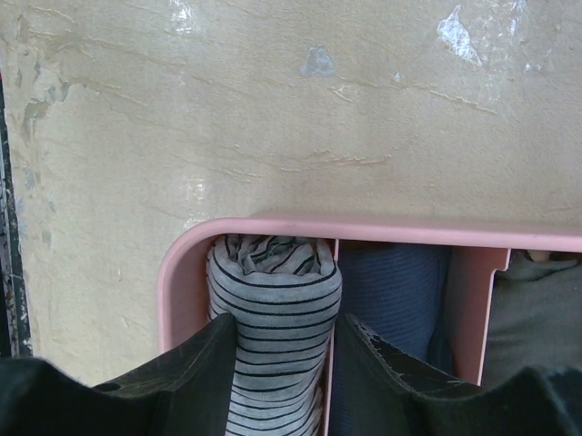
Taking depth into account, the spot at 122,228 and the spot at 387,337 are 16.0 cm apart.
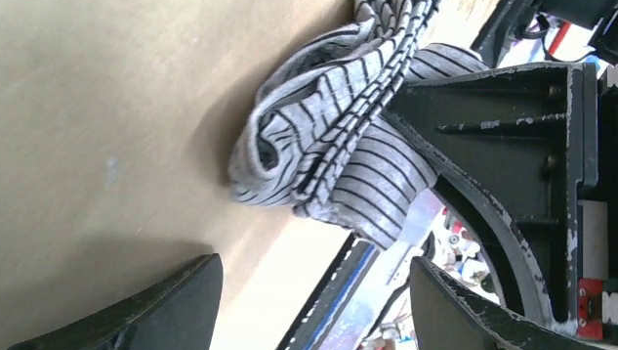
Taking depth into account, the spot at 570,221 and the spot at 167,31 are 13.5 cm apart.
